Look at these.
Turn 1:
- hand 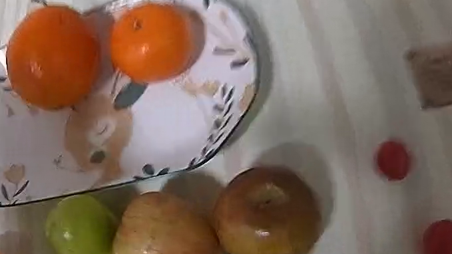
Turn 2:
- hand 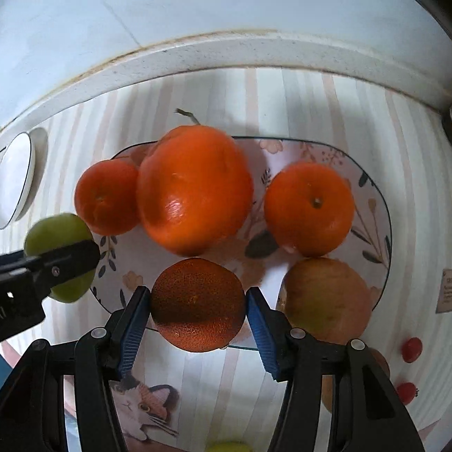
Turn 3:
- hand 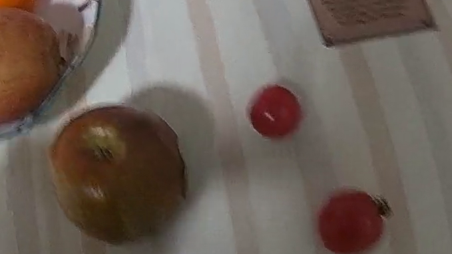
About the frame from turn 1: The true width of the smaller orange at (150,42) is 2.6 inches.
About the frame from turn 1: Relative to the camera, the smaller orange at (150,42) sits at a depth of 10.8 inches.
